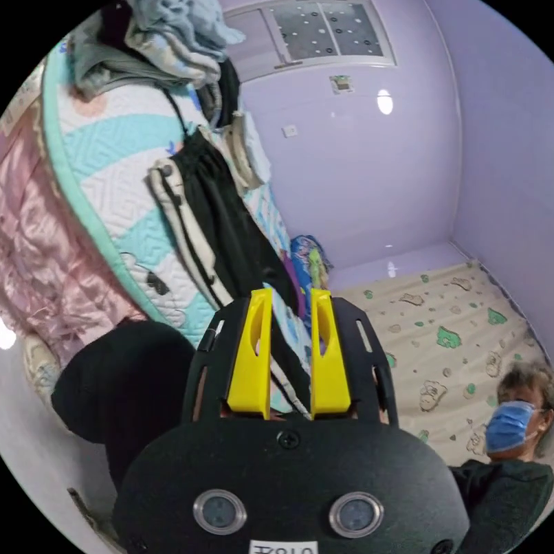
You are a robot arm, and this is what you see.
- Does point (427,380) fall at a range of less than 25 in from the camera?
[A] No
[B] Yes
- A
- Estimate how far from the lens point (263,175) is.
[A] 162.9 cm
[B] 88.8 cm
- B
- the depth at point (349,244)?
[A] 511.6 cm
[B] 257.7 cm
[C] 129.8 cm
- B
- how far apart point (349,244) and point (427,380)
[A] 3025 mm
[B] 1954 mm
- B
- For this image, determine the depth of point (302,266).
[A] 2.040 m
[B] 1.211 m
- A
